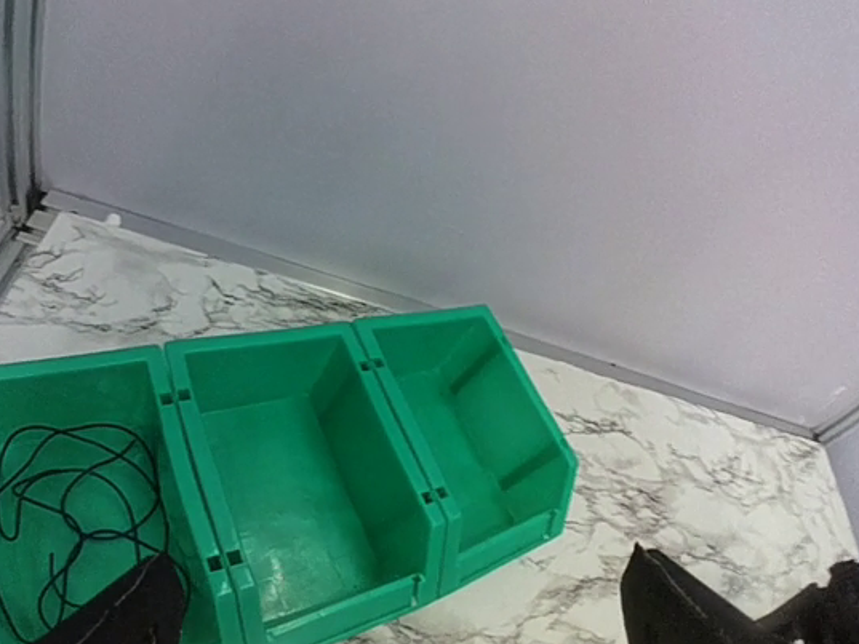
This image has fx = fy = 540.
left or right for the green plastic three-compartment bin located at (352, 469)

Left

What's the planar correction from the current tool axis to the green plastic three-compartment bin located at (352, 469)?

Left 3 centimeters and down 15 centimeters

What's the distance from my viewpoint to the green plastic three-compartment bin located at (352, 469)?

34 centimeters

